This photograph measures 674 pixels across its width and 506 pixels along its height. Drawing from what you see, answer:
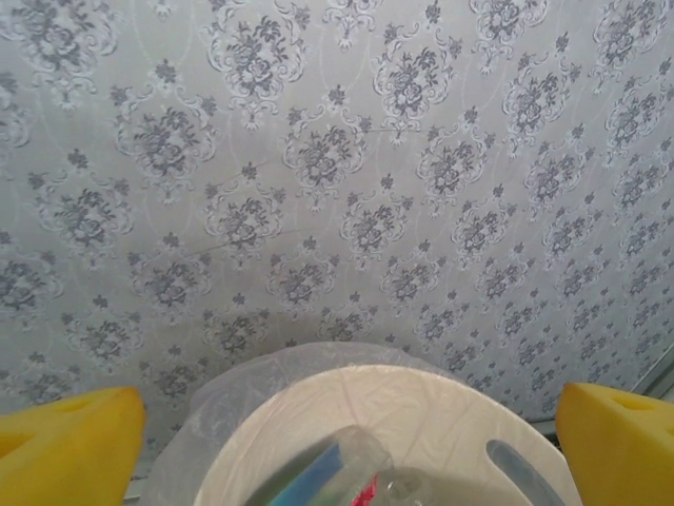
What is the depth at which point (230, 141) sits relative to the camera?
30.1 centimetres

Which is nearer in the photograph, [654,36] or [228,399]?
[228,399]

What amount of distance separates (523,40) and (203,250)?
304 millimetres

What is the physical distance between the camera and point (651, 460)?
0.066 metres

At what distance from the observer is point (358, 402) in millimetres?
336

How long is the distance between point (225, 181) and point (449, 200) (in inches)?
7.88

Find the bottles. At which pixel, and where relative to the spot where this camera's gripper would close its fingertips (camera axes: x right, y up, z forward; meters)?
(321, 472), offset (-0.018, -0.141, 0.238)

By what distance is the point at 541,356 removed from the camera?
0.588 m

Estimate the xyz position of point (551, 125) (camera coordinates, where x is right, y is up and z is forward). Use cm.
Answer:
(18.6, 11.3, 36.4)

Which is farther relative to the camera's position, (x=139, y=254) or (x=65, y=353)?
(x=65, y=353)

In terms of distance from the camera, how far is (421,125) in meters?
0.333

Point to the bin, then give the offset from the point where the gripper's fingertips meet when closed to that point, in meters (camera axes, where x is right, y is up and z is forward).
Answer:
(442, 406), offset (0.080, -0.088, 0.240)

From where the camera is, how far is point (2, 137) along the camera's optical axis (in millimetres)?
262

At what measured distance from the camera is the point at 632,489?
0.232ft

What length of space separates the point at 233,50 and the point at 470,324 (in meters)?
0.392

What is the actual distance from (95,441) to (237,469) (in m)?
0.215

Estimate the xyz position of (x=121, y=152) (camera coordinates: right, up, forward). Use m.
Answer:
(-0.154, 0.071, 0.286)

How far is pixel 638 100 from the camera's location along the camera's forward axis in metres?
0.373

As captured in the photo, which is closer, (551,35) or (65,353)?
(551,35)
